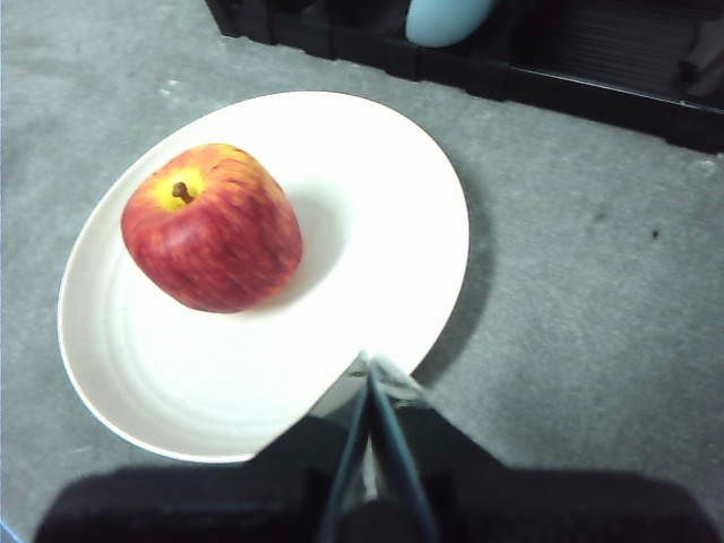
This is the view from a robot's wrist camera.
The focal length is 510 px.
- the yellow plate at (373, 204) → the dark red apple at (212, 226) length: 10 centimeters
- the dark red apple at (212, 226) distance from viewpoint: 20 centimeters
- the yellow plate at (373, 204) camera depth: 27 centimeters
- measured distance the point at (356, 40) to the point at (85, 347): 23 centimeters
- the point at (351, 519)/the point at (25, 272) farther from lens: the point at (25, 272)
- depth reading for the point at (356, 40): 32 centimeters
- depth at the point at (85, 347): 24 centimeters
